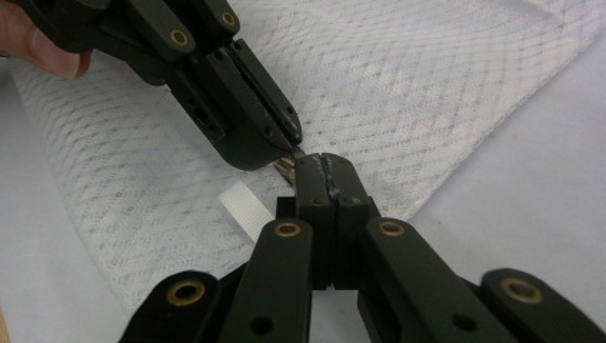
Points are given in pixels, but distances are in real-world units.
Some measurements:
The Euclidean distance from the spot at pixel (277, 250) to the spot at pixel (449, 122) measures 8.9 centimetres.
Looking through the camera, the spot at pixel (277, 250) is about 6.2 centimetres away.
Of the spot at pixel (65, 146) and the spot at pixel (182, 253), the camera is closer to the spot at pixel (182, 253).
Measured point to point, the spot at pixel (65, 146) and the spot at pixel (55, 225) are 3.4 centimetres apart.
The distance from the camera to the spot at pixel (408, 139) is 11.7 centimetres.
